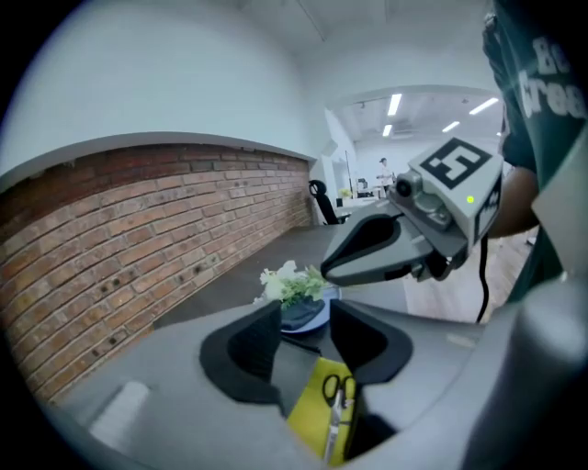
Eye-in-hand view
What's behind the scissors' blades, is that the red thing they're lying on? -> No, it's yellow.
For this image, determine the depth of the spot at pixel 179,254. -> About 0.502m from the camera.
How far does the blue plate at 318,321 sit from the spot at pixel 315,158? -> It's about 1.668m.
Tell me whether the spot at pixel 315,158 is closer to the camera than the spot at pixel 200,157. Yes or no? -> No.
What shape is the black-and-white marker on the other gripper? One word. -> Square
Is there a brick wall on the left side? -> Yes, there is.
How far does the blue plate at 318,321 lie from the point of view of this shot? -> Looks like 0.322m.
